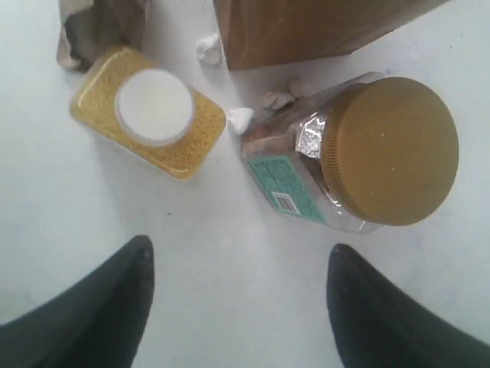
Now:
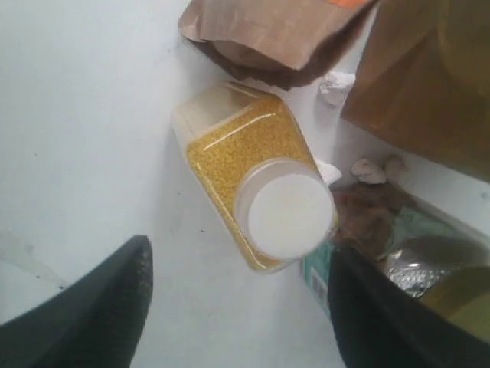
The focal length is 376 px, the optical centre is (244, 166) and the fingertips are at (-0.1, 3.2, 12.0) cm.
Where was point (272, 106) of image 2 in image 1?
[117, 48]
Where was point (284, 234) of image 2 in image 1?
[157, 119]
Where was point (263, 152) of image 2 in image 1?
[125, 81]
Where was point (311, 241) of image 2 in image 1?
[181, 117]
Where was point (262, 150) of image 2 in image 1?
[124, 81]
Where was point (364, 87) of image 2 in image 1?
[226, 32]
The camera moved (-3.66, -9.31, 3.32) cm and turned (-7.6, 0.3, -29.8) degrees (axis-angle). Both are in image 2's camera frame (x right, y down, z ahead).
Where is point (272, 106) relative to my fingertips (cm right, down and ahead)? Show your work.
In image 1: (117, 48)
Lens distortion: small
Corrected for the turn = (117, 48) rotated by (7.6, -0.3, 29.8) degrees = (200, -60)
Disparity in y = -60 - 106 = -166 px
Pixels from centre = -60 - 166 = -226 px
Depth = (focal length * move down - pixels from centre * move ahead) / disparity = (376 * (-9.31) - (-226) * 3.32) / (-166) = (-3500.56 - (-750.32)) / (-166) = -2750.24 / (-166) = 16.6 cm
Right of the camera = (x - centre x) * depth / focal length = (272 - 244) * 16.6 / 376 = 1.2 cm
Down from the camera = (y - centre y) * depth / focal length = (106 - 166) * 16.6 / 376 = -2.6 cm
From the fingertips = (right, down, depth) - fingertips = (1.2, -2.6, 16.6) - (-0.1, 3.2, 12.0) = (1.3, -5.8, 4.6) cm
If I closed now, would that point be between the fingertips? no
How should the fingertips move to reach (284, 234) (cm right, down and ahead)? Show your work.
In image 1: (157, 119)
Lens distortion: small
Corrected for the turn = (157, 119) rotated by (7.6, -0.3, 29.8) degrees = (201, 30)
Disparity in y = 30 - 234 = -204 px
Pixels from centre = 30 - 166 = -136 px
Depth = (focal length * move down - pixels from centre * move ahead) / disparity = (376 * (-9.31) - (-136) * 3.32) / (-204) = (-3500.56 - (-451.52)) / (-204) = -3049.04 / (-204) = 14.9 cm
Right of the camera = (x - centre x) * depth / focal length = (284 - 244) * 14.9 / 376 = 1.6 cm
Down from the camera = (y - centre y) * depth / focal length = (234 - 166) * 14.9 / 376 = 2.7 cm
From the fingertips = (right, down, depth) - fingertips = (1.6, 2.7, 14.9) - (-0.1, 3.2, 12.0) = (1.7, -0.5, 2.9) cm
If I closed now, would that point be between the fingertips? no
